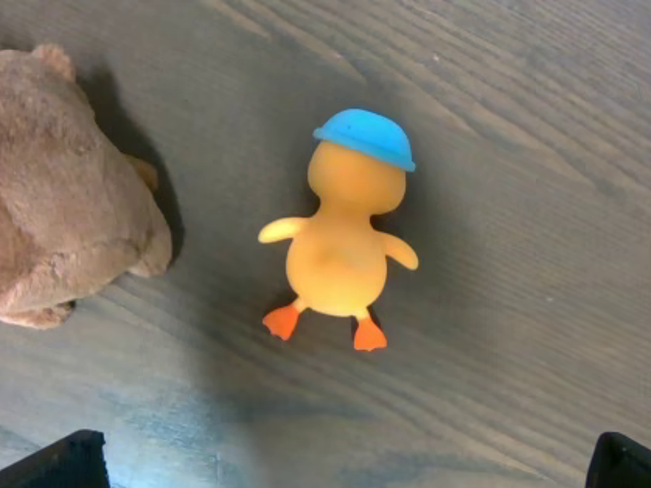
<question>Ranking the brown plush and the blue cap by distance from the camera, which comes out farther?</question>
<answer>the blue cap</answer>
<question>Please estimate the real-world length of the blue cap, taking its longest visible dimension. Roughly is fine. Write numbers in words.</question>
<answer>forty-three millimetres</answer>
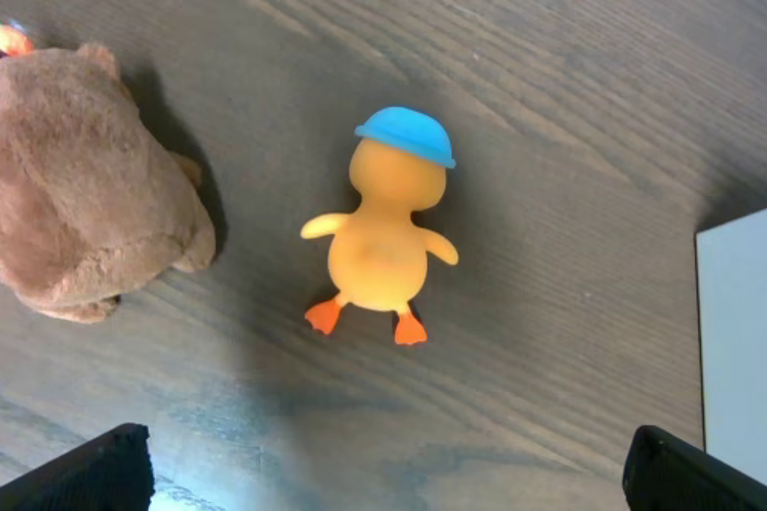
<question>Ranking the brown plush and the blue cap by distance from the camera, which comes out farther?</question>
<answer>the blue cap</answer>
